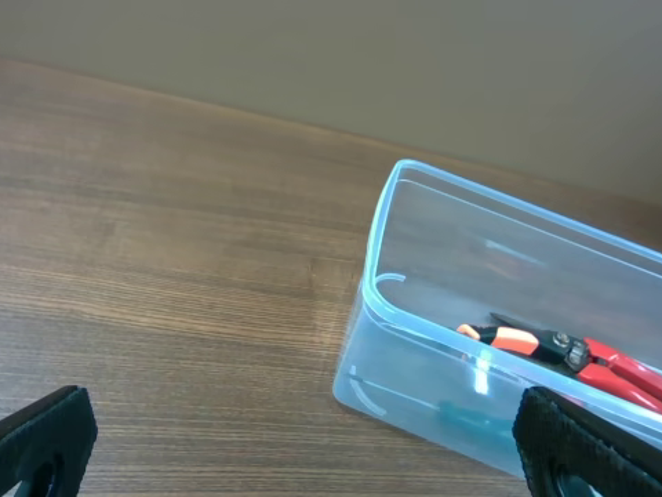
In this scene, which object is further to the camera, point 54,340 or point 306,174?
point 306,174

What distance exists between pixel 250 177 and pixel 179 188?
0.079 meters

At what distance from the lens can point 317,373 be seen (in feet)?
0.981

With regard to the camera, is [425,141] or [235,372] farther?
[425,141]

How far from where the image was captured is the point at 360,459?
0.262m

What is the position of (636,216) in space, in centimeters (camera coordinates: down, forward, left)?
(-4.9, 69.7, -46.2)

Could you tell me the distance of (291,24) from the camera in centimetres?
53.2

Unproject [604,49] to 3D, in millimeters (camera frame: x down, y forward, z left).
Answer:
(-258, 592, -354)

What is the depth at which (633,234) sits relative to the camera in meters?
0.638

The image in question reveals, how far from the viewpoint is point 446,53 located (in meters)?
0.574

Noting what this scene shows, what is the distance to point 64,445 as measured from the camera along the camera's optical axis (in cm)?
8.2

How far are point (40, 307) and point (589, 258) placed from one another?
408mm

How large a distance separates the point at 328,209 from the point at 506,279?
0.181 metres

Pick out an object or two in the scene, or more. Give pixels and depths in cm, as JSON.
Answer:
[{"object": "container", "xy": [528, 220], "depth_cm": 36.4}]

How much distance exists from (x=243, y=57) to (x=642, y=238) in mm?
590

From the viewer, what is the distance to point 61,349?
0.255 metres

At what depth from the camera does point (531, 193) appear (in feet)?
2.103

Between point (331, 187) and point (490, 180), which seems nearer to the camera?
point (331, 187)
